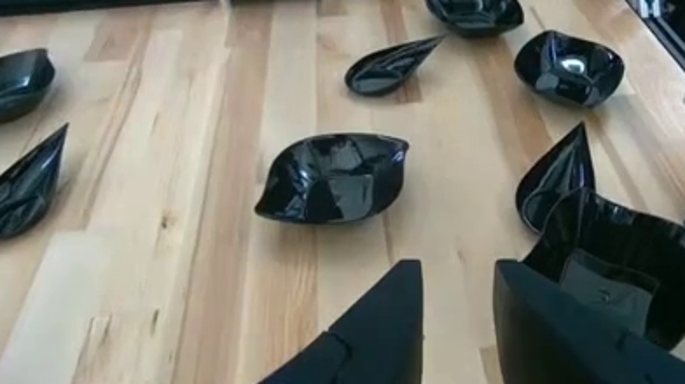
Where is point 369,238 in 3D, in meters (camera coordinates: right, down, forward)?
(0.018, 0.030, 0.364)

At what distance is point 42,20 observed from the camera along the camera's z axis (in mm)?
622

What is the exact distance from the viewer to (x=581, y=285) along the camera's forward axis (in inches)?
12.41

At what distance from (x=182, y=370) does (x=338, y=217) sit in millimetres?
122

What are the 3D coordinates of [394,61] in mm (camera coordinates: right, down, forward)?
(45, -110, 476)

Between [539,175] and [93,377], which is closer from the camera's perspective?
[93,377]

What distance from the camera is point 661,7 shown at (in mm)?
527

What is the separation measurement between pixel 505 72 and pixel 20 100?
1.321 feet

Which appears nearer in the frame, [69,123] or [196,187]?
[196,187]

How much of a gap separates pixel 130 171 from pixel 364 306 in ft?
1.270

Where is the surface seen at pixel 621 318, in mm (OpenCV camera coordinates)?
(156, 71, 300)

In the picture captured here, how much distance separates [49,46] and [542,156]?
0.481m

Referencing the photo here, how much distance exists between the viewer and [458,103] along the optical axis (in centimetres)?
45.4

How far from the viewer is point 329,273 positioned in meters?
0.348

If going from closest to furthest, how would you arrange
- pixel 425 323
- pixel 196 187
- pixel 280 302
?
pixel 425 323
pixel 280 302
pixel 196 187

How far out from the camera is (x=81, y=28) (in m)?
0.603

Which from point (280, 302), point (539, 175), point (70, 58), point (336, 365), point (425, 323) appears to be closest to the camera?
point (336, 365)

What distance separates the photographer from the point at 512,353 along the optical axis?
8.9cm

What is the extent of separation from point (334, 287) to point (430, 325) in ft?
0.205

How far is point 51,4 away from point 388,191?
0.474m

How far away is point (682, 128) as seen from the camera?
406mm

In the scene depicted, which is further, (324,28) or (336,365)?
(324,28)

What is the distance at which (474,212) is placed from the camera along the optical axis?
37.0 centimetres
